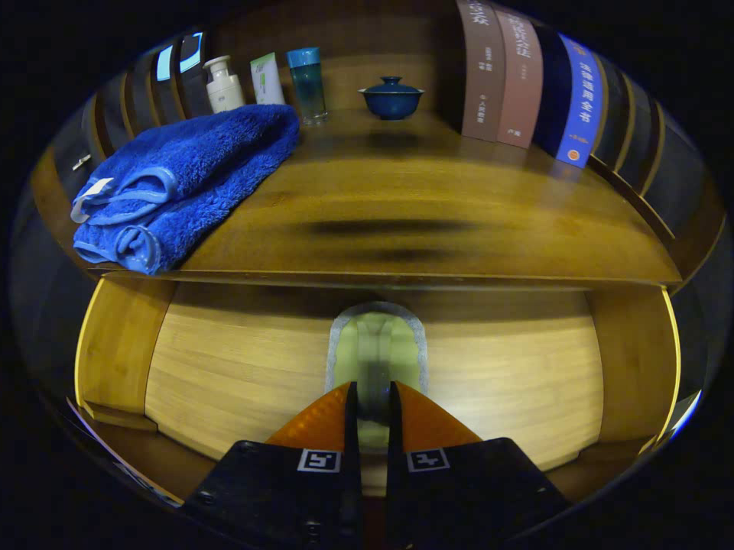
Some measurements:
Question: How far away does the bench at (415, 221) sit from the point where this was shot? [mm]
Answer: It's 116 millimetres away.

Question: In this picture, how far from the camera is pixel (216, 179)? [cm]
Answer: It's 11.6 centimetres away.

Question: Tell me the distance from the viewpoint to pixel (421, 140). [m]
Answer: It's 0.185 metres away.

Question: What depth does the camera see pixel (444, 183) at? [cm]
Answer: The depth is 13.7 centimetres.

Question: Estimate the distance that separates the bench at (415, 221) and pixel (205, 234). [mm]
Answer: ~117 millimetres

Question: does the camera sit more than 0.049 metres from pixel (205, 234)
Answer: yes

